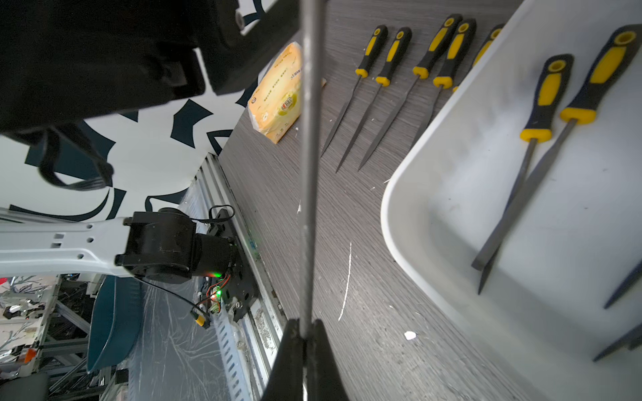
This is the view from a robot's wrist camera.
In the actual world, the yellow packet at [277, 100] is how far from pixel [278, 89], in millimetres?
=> approx. 21 mm
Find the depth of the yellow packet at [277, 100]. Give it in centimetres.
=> approx. 35.5 cm
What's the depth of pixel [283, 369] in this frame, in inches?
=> approx. 2.7 in
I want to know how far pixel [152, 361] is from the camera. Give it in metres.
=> approx. 0.496 m
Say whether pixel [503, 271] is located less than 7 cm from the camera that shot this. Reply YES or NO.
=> NO
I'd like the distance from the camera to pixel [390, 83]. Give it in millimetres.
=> approx. 273 mm
